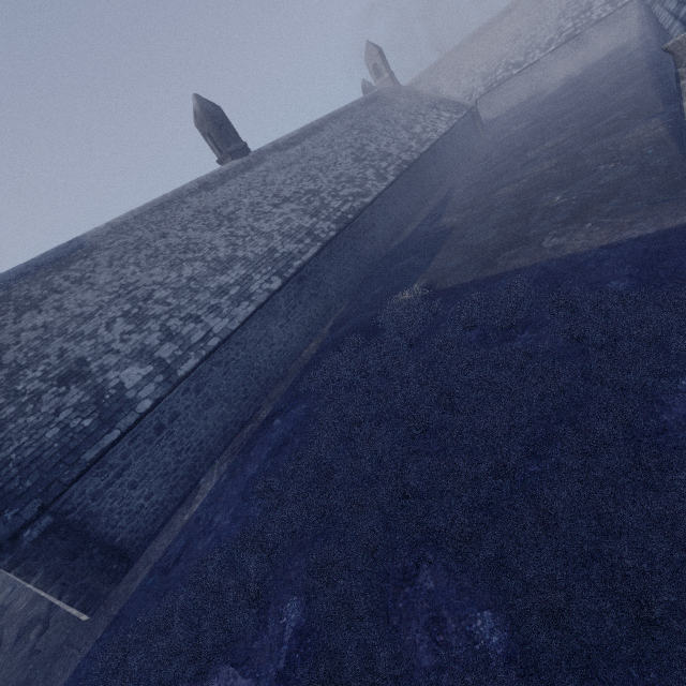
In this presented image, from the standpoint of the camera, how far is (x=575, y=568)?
157 inches

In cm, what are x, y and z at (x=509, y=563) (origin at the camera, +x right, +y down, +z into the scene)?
(214, 283, 441)

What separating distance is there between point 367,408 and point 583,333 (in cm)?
493

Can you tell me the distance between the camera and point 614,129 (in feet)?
51.4

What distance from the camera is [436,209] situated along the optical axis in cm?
2192

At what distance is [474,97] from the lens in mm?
40469

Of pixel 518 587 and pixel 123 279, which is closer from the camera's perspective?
pixel 518 587

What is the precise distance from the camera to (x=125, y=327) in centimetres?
1233

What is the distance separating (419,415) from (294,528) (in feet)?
11.6

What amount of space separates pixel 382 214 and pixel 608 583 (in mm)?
20000

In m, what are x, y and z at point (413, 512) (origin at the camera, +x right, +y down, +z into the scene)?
(1.18, 2.85, 5.75)

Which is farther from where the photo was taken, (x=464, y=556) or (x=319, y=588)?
(x=319, y=588)

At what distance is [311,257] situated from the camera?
630 inches

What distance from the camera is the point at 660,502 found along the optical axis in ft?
12.9

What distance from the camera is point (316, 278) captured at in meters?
16.3

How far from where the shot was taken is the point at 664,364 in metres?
5.35

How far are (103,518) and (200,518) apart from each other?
2.68m

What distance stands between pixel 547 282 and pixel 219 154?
2104 centimetres

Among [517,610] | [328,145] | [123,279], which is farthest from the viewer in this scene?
[328,145]

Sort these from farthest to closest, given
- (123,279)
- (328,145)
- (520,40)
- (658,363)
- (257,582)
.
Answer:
1. (520,40)
2. (328,145)
3. (123,279)
4. (257,582)
5. (658,363)

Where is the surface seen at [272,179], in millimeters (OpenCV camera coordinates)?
(-4247, -9889, 20750)

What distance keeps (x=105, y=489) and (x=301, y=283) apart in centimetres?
1027

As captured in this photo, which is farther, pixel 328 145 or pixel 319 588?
pixel 328 145
